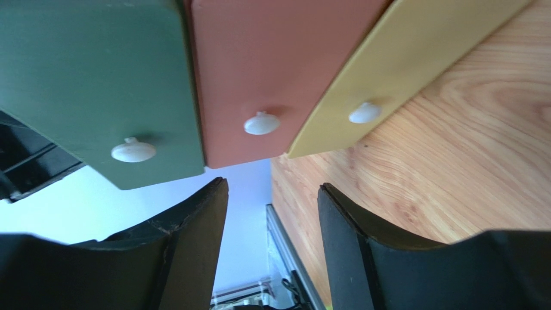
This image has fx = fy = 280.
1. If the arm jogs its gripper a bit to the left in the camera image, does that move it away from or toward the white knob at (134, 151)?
toward
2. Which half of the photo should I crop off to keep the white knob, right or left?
right
